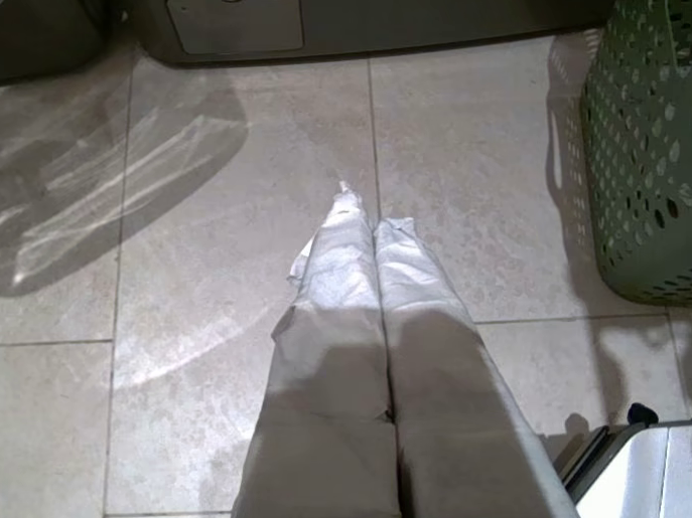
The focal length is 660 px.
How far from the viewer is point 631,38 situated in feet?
2.076

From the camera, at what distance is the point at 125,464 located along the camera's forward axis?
0.698 meters

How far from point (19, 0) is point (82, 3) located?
0.246 feet

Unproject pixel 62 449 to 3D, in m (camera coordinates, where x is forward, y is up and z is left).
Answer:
(0.703, -0.211, 0.317)

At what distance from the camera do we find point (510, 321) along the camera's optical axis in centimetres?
75.1

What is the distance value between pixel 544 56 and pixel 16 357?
0.755 metres

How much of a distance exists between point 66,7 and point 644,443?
0.750m

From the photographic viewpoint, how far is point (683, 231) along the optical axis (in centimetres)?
54.9

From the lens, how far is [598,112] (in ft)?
2.435

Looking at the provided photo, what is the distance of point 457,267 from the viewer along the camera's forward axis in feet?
2.538

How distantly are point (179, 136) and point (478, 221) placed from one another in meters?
0.390

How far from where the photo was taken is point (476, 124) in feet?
2.728

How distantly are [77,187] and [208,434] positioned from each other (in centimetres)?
35.2

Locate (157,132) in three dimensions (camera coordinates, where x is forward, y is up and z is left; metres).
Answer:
(0.826, 0.164, 0.245)

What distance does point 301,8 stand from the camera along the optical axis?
2.478 feet

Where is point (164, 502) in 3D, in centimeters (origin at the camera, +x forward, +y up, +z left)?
(68.7, -26.2, 19.7)

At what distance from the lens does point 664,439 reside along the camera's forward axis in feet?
1.572

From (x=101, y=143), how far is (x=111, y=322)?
23.9 centimetres
